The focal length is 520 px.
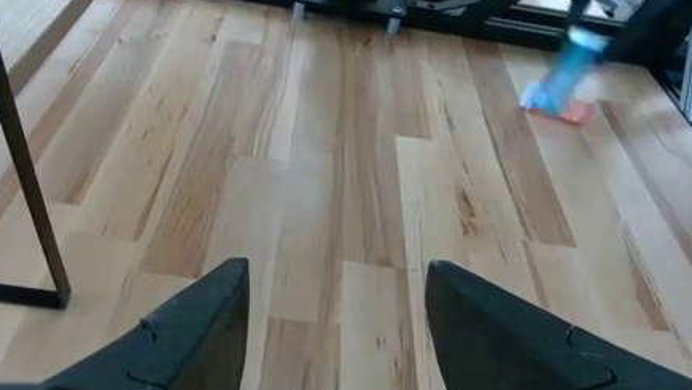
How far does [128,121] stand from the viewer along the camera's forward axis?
39.3 cm

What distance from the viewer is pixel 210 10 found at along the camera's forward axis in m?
0.544

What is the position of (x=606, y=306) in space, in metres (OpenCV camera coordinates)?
(0.174, 0.075, 0.360)

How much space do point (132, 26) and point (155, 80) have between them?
9.5 cm

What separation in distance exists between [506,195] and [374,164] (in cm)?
10.8

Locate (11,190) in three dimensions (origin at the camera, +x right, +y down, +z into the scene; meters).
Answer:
(-0.223, -0.003, 0.324)

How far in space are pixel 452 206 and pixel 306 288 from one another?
0.141m

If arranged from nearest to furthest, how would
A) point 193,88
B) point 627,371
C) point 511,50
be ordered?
point 627,371 < point 193,88 < point 511,50

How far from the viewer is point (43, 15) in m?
0.218

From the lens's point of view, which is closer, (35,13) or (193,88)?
(35,13)

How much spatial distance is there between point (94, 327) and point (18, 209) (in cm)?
10.6

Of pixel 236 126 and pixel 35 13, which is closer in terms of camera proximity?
pixel 35 13

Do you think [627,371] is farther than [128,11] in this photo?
No

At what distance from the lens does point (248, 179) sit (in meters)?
0.376

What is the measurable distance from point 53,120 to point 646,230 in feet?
1.546

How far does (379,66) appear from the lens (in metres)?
0.524

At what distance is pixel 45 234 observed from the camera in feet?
0.771

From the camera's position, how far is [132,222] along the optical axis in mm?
328

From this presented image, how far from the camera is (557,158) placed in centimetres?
47.1

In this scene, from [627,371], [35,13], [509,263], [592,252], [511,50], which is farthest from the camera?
[511,50]

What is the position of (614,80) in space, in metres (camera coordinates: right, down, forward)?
(0.297, -0.127, 0.597)

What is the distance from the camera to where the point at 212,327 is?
72 millimetres

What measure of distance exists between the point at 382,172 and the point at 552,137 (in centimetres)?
18.4
